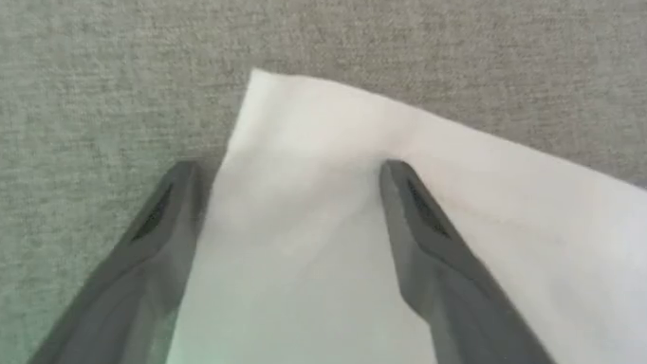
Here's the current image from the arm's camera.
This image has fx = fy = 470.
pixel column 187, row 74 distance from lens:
0.089 m
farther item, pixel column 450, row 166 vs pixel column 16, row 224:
pixel column 450, row 166
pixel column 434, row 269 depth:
0.077 m
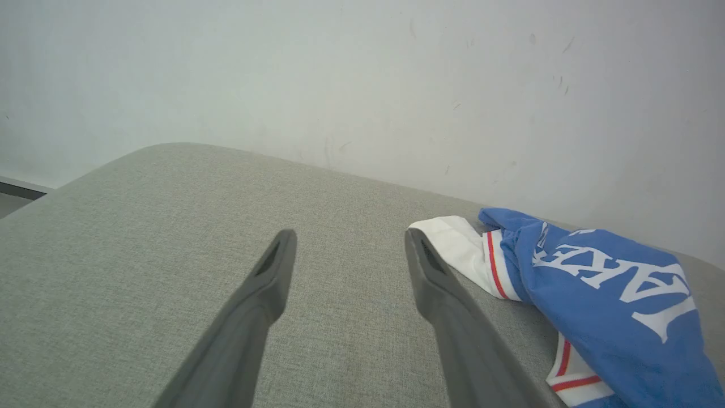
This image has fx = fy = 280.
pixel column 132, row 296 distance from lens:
0.203 m
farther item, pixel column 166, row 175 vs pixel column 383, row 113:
pixel column 383, row 113
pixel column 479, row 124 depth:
0.541 m
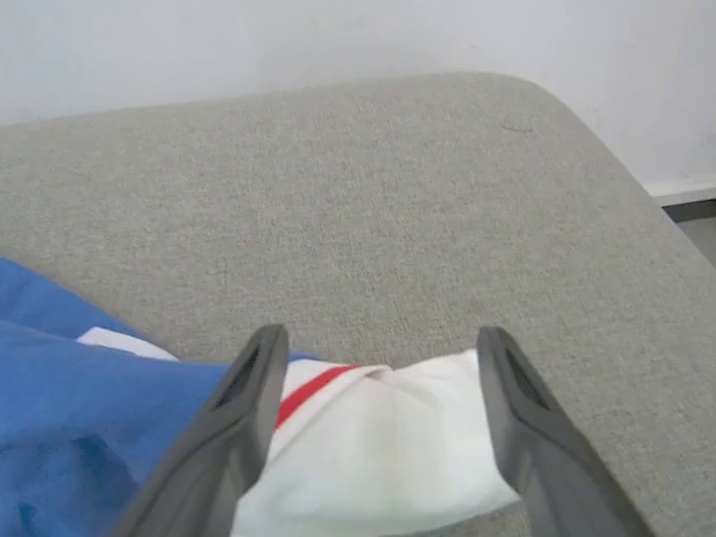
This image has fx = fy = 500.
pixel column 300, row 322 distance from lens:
0.217 m
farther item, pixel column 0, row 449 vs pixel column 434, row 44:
pixel column 434, row 44
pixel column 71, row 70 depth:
0.479 m
